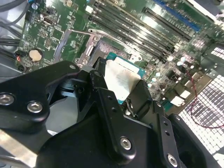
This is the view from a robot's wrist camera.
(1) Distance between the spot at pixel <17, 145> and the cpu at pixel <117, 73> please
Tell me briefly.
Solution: Looks like 4.3 inches.
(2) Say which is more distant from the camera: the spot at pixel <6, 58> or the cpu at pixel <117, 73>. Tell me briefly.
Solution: The spot at pixel <6, 58> is further away.
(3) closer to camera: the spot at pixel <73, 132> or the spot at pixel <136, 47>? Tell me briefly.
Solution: The closer one is the spot at pixel <73, 132>.
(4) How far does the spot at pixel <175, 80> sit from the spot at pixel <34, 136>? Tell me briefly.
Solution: Somewhere around 10.1 inches.
